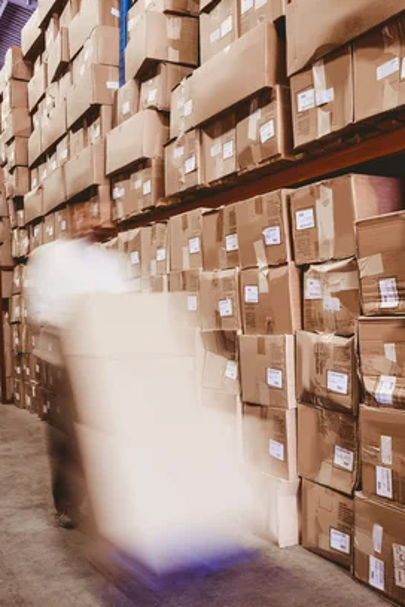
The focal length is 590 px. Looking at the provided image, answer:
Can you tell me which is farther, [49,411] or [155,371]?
[49,411]

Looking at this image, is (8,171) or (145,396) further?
(8,171)

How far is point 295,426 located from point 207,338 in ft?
2.46

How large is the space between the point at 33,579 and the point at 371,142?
2244 mm

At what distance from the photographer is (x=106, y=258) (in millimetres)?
4368

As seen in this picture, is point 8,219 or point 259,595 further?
point 8,219

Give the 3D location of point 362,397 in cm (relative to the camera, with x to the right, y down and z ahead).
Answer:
(61, 36, 225)

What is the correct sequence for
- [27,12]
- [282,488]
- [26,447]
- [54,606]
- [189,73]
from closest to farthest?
1. [54,606]
2. [282,488]
3. [189,73]
4. [26,447]
5. [27,12]

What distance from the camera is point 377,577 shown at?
2.16 metres

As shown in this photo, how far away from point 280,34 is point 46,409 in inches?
83.8

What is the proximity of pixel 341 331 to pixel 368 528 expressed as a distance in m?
0.76

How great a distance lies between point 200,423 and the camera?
3089mm

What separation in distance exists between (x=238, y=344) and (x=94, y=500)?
982 mm

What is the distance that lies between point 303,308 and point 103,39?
2728 millimetres

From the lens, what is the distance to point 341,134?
2.35 m

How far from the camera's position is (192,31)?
3.66 meters

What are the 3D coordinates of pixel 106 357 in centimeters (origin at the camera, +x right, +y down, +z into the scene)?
(-37, 21, 226)

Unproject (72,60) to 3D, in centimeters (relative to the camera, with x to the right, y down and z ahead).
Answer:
(-105, -197, 490)

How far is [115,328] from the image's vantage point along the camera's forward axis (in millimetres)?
2396

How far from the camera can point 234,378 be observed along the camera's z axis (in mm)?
2953

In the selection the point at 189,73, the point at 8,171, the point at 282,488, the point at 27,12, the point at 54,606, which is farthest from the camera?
the point at 27,12

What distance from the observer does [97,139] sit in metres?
4.40

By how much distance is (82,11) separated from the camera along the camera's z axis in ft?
15.0
